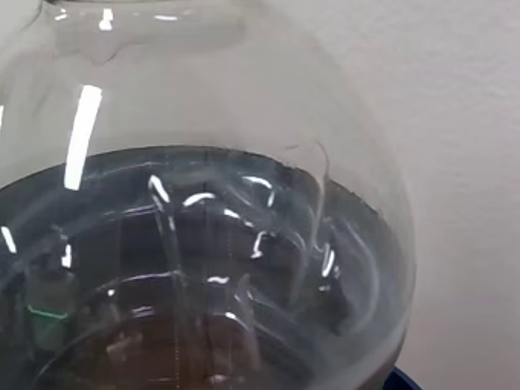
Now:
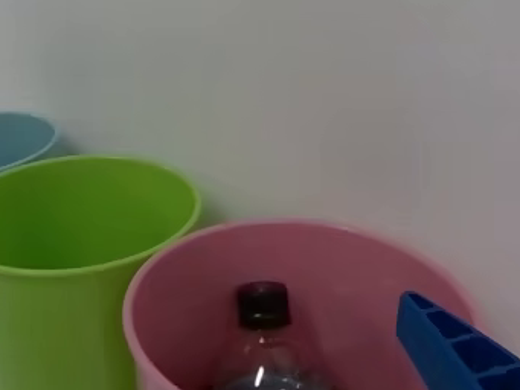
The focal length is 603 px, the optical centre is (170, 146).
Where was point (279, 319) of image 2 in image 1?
out of view
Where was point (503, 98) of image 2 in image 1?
out of view
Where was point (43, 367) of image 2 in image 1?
out of view
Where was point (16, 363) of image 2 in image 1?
out of view
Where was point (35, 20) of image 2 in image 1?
out of view
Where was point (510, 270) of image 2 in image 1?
out of view
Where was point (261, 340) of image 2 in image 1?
out of view
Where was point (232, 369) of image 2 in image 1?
out of view
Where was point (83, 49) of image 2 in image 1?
out of view
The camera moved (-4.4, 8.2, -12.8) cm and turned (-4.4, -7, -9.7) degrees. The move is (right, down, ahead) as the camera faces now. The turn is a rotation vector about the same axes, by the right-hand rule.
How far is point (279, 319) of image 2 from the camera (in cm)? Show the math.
Same point in image 1: out of view, so can't triangulate
Estimated depth ≈ 34.2 cm
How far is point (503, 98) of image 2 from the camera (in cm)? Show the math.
Same point in image 1: out of view, so can't triangulate
Estimated depth ≈ 28.3 cm
